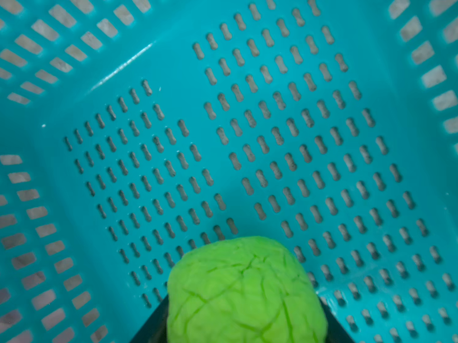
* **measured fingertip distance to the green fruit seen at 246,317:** 3.7cm
